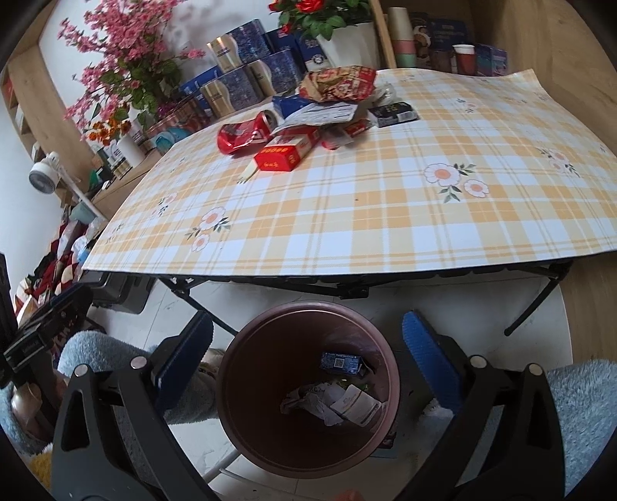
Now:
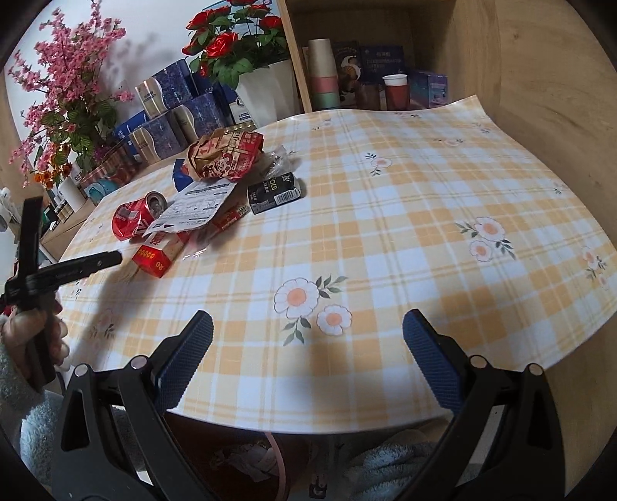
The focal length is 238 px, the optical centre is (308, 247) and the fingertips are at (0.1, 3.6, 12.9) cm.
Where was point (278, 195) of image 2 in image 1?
[400, 113]
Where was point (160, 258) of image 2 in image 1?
[294, 152]
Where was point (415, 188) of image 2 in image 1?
[502, 123]
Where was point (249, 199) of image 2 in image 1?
[375, 115]
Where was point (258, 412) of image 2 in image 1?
[437, 254]
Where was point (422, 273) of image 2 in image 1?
[524, 170]
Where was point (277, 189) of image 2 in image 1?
[397, 110]
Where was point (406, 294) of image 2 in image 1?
[518, 179]
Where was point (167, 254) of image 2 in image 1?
[298, 151]
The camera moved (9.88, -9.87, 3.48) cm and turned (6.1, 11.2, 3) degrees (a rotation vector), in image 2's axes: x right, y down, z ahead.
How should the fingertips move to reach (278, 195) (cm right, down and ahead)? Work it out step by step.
Same point in image 1: (400, 113)
Lens distortion: too large to triangulate
Depth by eye ~ 28.1 cm
Right of the camera ~ -3.7 cm
Down from the camera ~ -6.3 cm
Offset = (right, down, depth) - fingertips = (-3.7, -6.3, 28.1) - (0.1, 3.6, 12.9) = (-3.8, -9.9, 15.2) cm
Between the fingers? no
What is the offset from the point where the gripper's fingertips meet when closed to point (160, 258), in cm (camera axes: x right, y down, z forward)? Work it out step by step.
Same point in image 1: (294, 152)
Lens distortion: too large to triangulate
Depth by eye ~ 24.6 cm
Right of the camera ~ -17.8 cm
Down from the camera ~ 1.4 cm
Offset = (right, down, depth) - fingertips = (-17.8, 1.4, 24.6) - (0.1, 3.6, 12.9) = (-17.9, -2.2, 11.7) cm
Between the fingers? no
